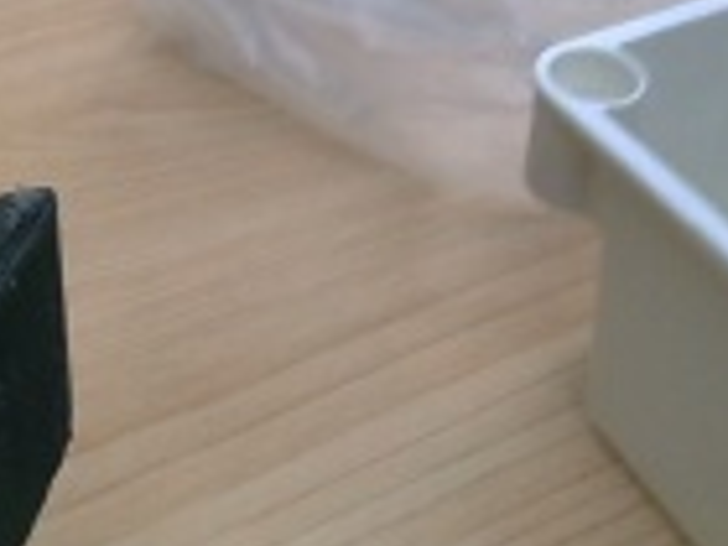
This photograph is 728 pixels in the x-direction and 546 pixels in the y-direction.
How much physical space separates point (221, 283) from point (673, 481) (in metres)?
0.11

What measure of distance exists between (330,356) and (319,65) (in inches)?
2.92

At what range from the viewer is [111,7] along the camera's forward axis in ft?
1.13

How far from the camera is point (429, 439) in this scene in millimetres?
240

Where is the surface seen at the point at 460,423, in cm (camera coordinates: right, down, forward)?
(2.0, 3.2, 24.3)

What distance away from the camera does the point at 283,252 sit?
27.5 cm

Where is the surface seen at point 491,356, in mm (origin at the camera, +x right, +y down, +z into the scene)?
(28, 18, 255)

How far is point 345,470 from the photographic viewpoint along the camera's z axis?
9.20 inches

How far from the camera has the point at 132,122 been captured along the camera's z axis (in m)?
0.31

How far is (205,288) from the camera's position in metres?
0.27

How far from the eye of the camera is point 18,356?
8.9 centimetres

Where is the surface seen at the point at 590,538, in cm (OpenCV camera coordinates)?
(4.3, 5.1, 22.5)

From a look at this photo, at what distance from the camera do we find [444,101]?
0.27m

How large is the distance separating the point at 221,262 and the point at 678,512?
4.62 inches

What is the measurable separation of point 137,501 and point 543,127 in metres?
0.11

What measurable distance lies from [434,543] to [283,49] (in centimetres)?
13.0

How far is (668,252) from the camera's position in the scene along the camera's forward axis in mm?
185
